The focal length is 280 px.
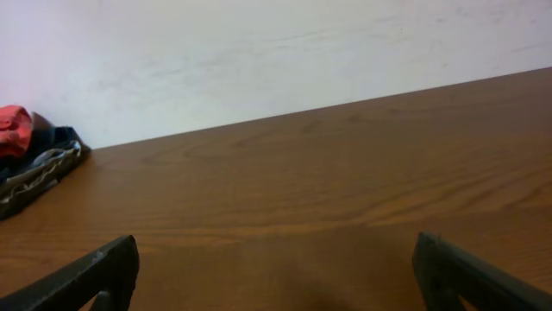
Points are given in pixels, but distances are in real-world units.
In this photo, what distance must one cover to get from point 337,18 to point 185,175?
0.382 m

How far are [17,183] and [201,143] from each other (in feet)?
1.064

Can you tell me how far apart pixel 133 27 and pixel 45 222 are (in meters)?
0.371

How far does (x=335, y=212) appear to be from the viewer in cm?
33.3

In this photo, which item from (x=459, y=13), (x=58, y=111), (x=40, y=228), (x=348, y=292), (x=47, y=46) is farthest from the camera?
(x=58, y=111)

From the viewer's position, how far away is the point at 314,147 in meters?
0.471

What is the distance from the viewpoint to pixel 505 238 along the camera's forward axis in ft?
0.846

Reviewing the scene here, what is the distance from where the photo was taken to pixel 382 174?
375mm

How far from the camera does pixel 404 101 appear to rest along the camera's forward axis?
53.9cm

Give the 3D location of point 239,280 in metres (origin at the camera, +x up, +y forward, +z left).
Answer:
(-0.127, 0.282, 0.034)

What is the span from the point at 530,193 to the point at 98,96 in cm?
74.0

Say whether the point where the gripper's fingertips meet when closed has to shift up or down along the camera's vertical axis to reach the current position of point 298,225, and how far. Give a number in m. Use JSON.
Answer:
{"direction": "down", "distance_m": 0.049}

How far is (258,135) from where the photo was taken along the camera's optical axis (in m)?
0.553

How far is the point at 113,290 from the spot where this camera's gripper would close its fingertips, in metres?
0.049

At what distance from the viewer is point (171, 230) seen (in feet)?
1.211

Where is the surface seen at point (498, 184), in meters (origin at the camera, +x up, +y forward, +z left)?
(-0.034, 0.316, -0.257)

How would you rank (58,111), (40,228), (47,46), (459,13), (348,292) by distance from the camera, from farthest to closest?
(58,111), (47,46), (459,13), (40,228), (348,292)

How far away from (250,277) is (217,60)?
1.348 feet

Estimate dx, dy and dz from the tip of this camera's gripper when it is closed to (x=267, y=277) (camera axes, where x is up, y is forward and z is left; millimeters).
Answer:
(-88, 183, 5)

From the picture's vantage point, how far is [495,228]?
270mm

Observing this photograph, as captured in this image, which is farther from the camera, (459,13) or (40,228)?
(459,13)

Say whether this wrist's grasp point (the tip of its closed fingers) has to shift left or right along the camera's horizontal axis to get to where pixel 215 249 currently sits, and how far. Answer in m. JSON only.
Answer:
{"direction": "left", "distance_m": 0.068}

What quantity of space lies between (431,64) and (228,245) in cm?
49.4

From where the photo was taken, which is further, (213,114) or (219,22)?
(213,114)

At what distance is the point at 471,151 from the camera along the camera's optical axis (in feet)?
1.227

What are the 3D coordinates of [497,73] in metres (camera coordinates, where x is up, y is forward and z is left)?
(0.156, 0.536, -0.433)

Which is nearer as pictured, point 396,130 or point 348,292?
point 348,292
